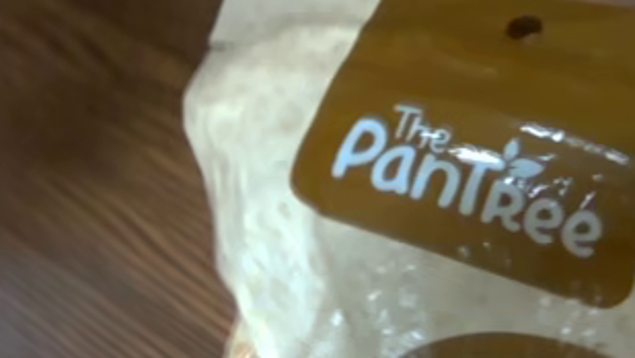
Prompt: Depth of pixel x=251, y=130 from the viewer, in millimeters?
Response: Roughly 159 mm

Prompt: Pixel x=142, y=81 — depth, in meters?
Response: Roughly 0.221 m

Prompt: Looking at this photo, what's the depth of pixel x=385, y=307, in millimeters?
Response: Roughly 142 mm

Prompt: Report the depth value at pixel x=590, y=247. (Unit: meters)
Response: Roughly 0.132 m

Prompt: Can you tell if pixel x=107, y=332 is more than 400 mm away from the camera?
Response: No

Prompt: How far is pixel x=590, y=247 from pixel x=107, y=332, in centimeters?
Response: Roughly 15.0 cm

